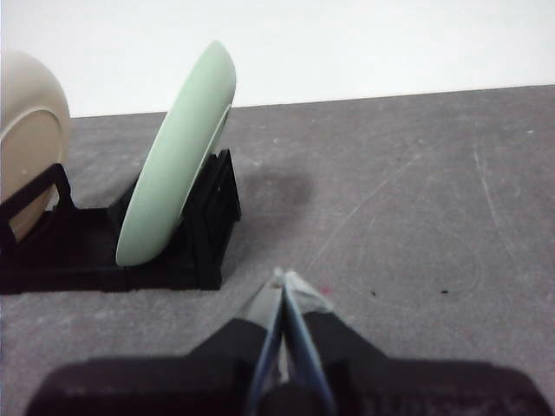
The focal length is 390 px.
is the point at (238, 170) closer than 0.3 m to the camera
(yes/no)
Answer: no
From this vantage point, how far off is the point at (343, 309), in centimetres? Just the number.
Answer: 29.6
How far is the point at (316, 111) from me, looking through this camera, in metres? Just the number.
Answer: 0.708
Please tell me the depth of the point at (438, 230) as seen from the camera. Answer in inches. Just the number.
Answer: 14.5
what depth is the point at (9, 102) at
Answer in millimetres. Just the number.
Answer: 295
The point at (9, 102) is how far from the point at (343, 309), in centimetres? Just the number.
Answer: 29.7
